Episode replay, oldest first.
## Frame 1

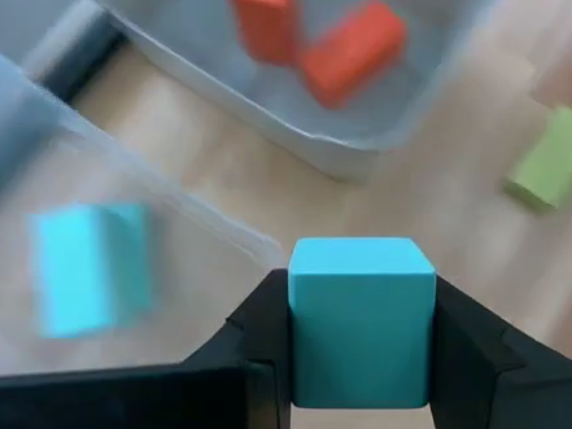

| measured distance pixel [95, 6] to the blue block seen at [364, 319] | 11 inches |
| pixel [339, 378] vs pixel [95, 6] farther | pixel [95, 6] |
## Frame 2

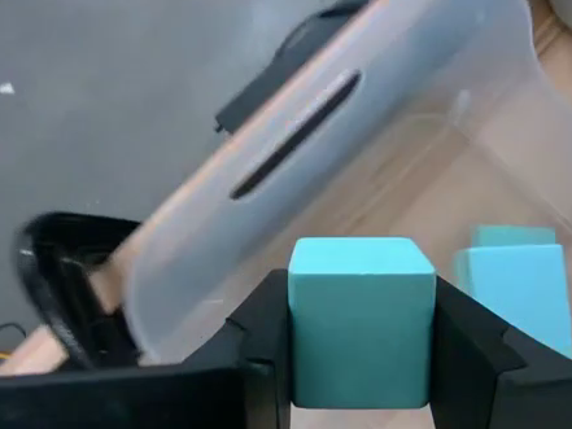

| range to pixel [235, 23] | 45 inches |
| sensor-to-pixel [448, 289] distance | 4 inches |
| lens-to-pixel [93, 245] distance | 8 inches |
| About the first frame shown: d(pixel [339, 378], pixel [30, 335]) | 9 inches |
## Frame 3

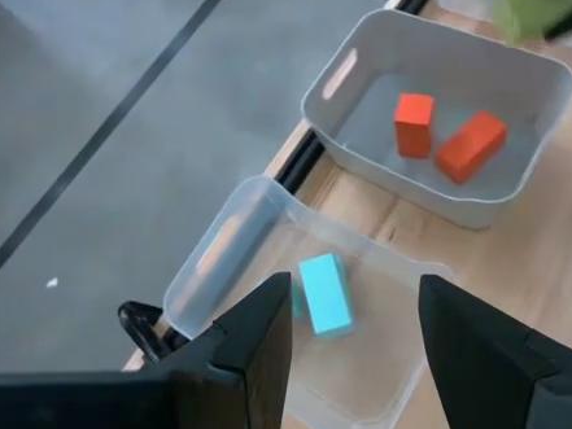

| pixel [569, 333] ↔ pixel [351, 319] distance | 7 inches |
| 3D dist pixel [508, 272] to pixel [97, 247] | 59 inches |
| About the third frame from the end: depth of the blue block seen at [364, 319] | 3 inches |
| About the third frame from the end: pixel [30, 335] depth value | 10 inches |
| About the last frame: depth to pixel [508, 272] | 13 inches |
